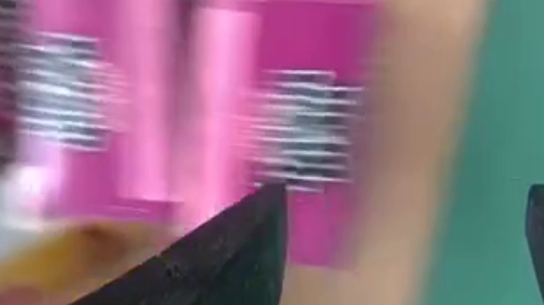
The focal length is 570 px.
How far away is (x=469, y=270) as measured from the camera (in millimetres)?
297

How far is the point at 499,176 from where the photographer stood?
0.926ft

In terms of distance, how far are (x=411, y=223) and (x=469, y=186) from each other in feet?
0.168

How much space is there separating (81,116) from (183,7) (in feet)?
0.127

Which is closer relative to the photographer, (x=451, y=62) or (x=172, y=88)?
(x=172, y=88)

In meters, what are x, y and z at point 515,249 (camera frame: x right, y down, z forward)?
(0.127, 0.051, 0.287)

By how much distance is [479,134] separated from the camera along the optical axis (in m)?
0.281

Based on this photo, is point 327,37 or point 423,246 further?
point 423,246

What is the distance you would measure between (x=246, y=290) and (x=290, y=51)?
72 millimetres

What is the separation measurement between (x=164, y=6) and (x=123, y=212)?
5.5 centimetres

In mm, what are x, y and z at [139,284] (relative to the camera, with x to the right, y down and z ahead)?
(-15, 15, 71)

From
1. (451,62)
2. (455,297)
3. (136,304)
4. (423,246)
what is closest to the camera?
(136,304)

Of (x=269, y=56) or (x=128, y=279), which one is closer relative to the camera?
(x=128, y=279)

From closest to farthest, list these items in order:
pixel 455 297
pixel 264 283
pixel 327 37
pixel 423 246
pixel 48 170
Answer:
pixel 264 283
pixel 327 37
pixel 48 170
pixel 423 246
pixel 455 297

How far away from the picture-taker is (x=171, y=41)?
0.471ft

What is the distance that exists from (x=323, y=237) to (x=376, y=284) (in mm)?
131

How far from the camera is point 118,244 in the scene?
0.298 metres

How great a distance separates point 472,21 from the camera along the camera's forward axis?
0.231 metres

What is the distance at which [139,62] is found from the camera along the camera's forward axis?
146 mm

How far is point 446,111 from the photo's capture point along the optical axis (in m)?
0.242

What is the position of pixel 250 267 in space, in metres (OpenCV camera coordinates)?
(-0.003, 0.016, 0.084)

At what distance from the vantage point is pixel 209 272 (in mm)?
73

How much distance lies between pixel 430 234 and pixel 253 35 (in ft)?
0.511
